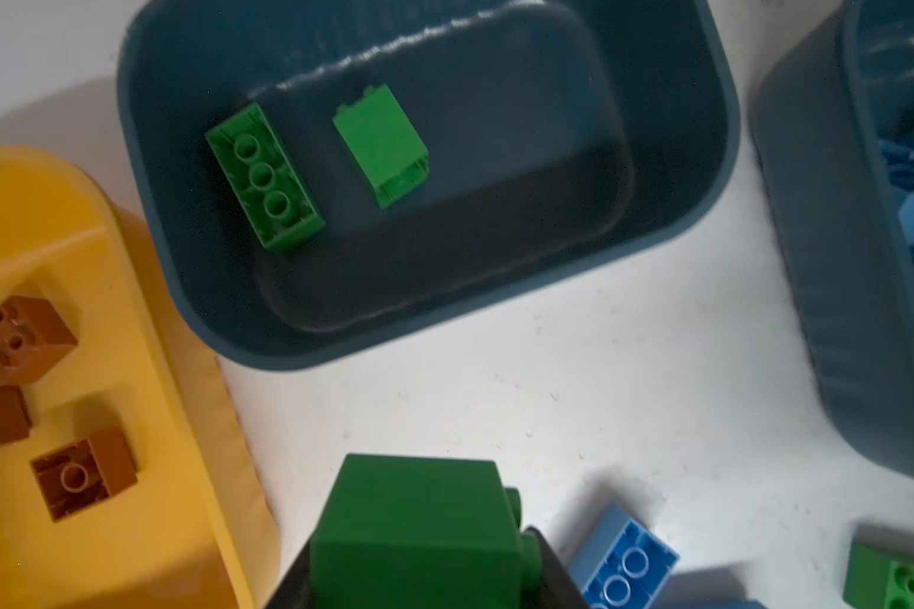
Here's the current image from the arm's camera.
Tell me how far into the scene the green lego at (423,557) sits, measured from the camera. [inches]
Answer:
About 2.9 in.
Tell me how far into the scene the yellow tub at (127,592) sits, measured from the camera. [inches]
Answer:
About 8.6 in.
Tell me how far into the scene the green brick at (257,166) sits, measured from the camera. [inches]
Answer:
About 8.1 in.
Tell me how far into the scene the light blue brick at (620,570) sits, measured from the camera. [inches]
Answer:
About 8.0 in.
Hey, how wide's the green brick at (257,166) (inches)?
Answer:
About 1.3 in.
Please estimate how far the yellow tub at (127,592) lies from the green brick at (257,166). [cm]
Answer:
About 22.6 cm.
